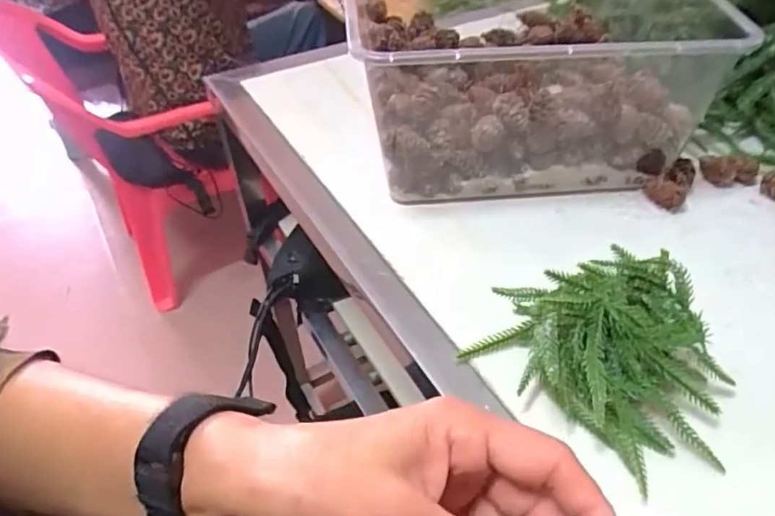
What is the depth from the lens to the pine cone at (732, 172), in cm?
52.3
